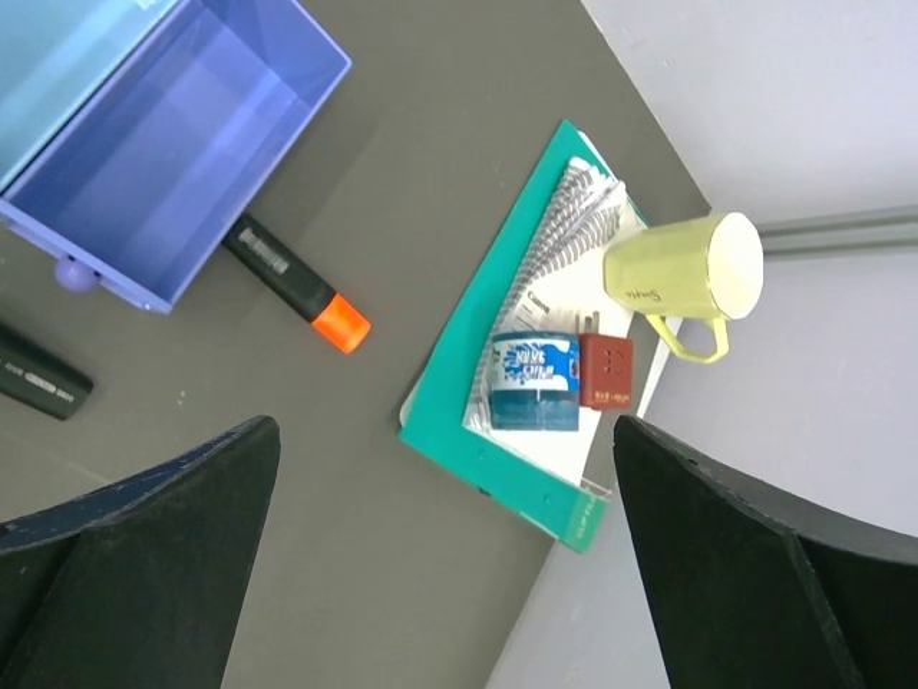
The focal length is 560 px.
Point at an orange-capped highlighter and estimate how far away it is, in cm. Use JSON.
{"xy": [294, 284], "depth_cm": 34.9}
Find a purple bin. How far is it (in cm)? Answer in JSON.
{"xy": [174, 160], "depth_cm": 31.8}
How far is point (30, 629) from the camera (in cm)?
6.2
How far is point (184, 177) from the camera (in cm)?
32.1
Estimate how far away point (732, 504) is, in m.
0.09
